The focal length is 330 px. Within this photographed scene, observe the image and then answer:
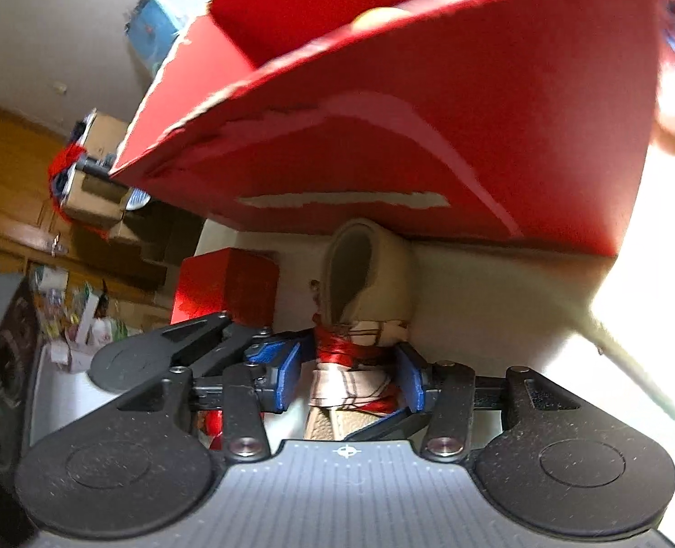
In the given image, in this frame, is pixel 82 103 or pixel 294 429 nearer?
pixel 294 429

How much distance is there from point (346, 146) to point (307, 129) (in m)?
0.012

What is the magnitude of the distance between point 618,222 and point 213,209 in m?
0.218

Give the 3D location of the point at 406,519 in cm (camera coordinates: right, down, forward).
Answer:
(1.0, 3.6, 3.9)

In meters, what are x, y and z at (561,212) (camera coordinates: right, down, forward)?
(0.070, -0.019, 0.087)

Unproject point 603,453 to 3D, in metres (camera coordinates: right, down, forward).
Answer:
(0.050, 0.035, 0.042)

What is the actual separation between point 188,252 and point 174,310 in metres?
1.124

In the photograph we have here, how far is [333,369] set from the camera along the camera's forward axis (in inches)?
5.09

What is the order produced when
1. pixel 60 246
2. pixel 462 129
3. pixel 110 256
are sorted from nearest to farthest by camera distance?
pixel 462 129, pixel 60 246, pixel 110 256

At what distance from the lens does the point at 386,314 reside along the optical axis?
0.138m

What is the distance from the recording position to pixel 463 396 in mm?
77

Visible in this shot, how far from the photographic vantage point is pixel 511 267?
0.140 meters

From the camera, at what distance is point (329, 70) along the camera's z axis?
58 millimetres

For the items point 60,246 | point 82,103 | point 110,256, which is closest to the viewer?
point 82,103

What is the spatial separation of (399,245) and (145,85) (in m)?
1.361

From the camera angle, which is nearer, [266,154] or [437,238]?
[266,154]

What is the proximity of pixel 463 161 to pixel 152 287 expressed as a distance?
107.28 inches

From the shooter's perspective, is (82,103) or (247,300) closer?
(247,300)

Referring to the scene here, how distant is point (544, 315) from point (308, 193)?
114 mm

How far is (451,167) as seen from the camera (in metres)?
0.084

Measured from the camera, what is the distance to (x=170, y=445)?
0.051 meters

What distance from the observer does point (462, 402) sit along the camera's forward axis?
0.241 feet

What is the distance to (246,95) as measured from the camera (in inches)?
2.84
